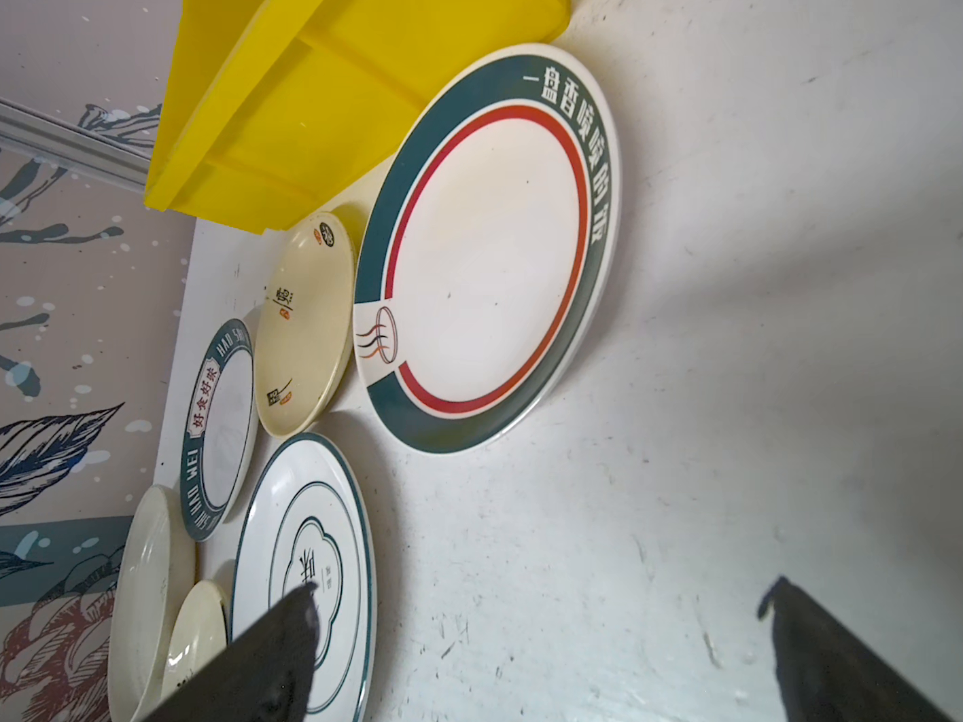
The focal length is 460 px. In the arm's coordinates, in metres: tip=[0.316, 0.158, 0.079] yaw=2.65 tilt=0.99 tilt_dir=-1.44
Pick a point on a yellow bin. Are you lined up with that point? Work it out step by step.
Yellow bin: at (324, 39)
Spot straight below the gripper: (683, 568)
Offset right in the image: about -0.118 m
Offset up in the image: about 0.211 m
Image right, in the arm's axes = (cos(yaw), sin(yaw)) = (cos(2.65), sin(2.65)) = (-0.882, 0.472)
Image up, in the arm's axes = (-sin(yaw), cos(yaw)) = (-0.472, -0.882)
Move = offset right * image right + offset up * image up = -0.118 * (-0.882, 0.472) + 0.211 * (-0.472, -0.882) = (0.004, -0.242) m
New position = tip + move = (0.316, 0.158) + (0.004, -0.242) = (0.320, -0.084) m
Length of the move = sqrt(0.004^2 + (-0.242)^2) = 0.242 m
Lined up (within 0.02 m)? 0.242 >= 0.02, so no
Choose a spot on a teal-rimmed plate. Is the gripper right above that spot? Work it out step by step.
Teal-rimmed plate: at (491, 225)
Spot straight below the gripper: (683, 568)
Offset right in the image: about -0.082 m
Offset up in the image: about 0.139 m
Image right, in the arm's axes = (cos(yaw), sin(yaw)) = (cos(2.65), sin(2.65)) = (-0.882, 0.472)
Image up, in the arm's axes = (-sin(yaw), cos(yaw)) = (-0.472, -0.882)
Move = offset right * image right + offset up * image up = -0.082 * (-0.882, 0.472) + 0.139 * (-0.472, -0.882) = (0.007, -0.161) m
New position = tip + move = (0.316, 0.158) + (0.007, -0.161) = (0.323, -0.003) m
Length of the move = sqrt(0.007^2 + (-0.161)^2) = 0.161 m
Lined up (within 0.02 m)? 0.161 >= 0.02, so no
